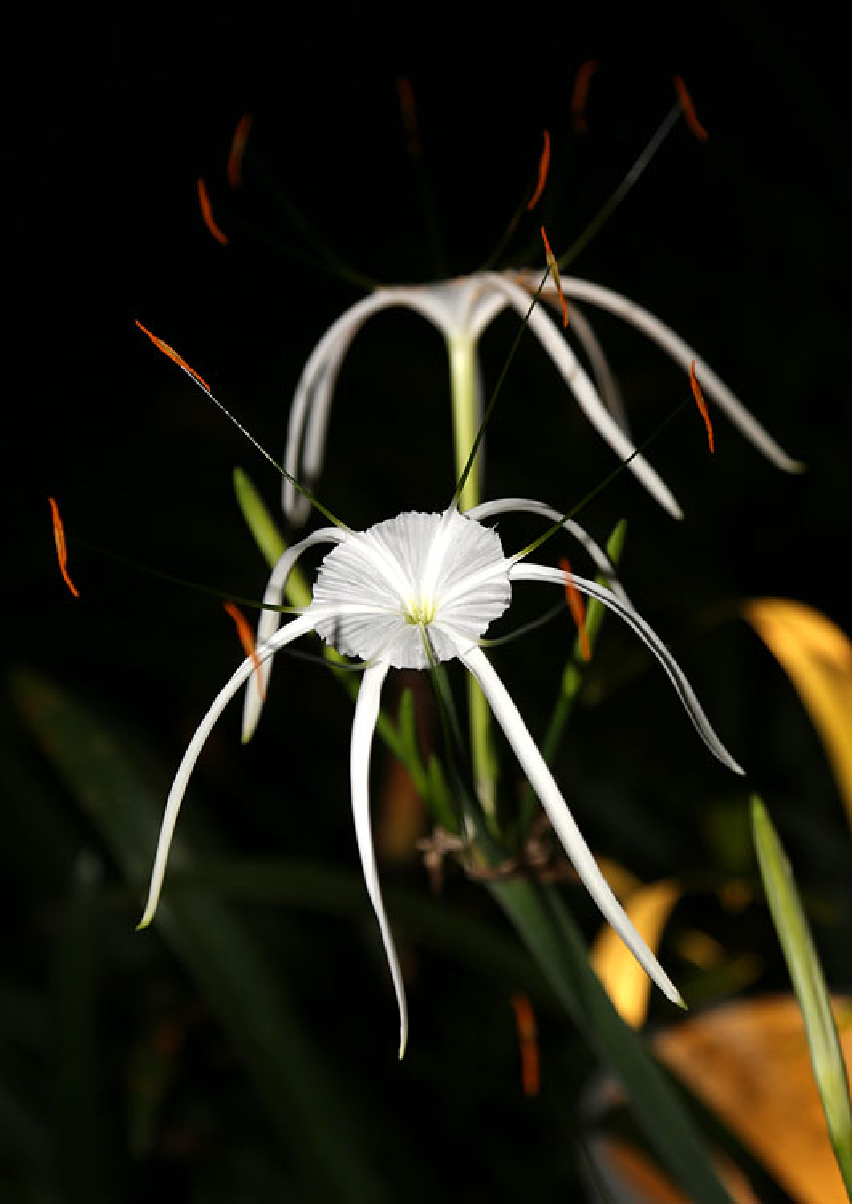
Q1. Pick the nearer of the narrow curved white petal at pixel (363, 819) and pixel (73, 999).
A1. narrow curved white petal at pixel (363, 819)

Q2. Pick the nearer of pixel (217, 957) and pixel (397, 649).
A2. pixel (397, 649)

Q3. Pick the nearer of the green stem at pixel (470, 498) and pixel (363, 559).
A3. pixel (363, 559)

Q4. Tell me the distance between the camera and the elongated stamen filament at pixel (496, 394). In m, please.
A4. 0.452

